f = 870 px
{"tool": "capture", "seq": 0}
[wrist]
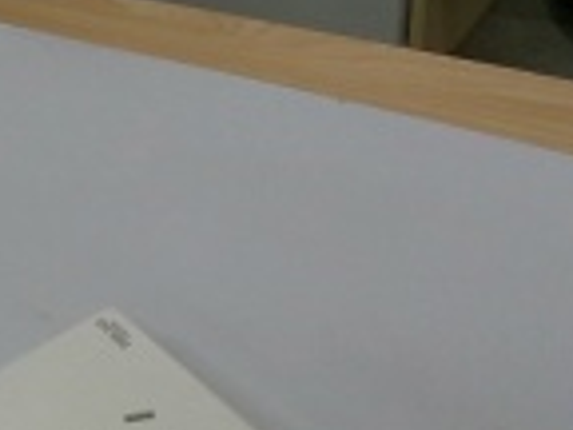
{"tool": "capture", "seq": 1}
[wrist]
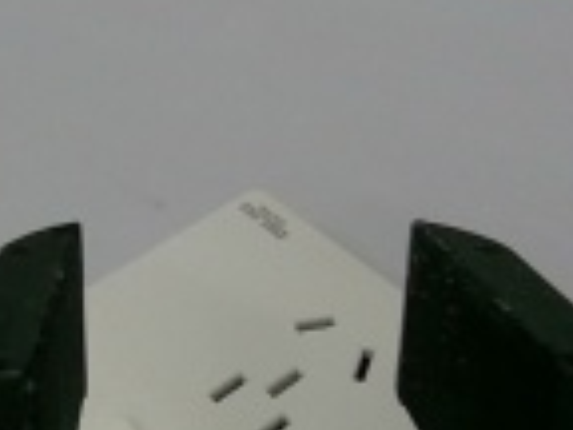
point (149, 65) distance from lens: 29.4 centimeters.
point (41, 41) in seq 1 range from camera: 31.0 centimeters.
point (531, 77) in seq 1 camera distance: 28.0 centimeters.
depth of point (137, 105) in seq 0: 40.2 centimeters.
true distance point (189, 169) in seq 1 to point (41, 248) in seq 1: 15.5 centimeters.
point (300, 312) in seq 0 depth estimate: 29.1 centimeters.
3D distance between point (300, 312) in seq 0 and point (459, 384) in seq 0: 5.6 centimeters.
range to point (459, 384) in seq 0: 26.6 centimeters.
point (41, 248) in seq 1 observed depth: 10.0 centimeters.
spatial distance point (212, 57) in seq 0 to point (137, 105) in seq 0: 8.9 centimeters.
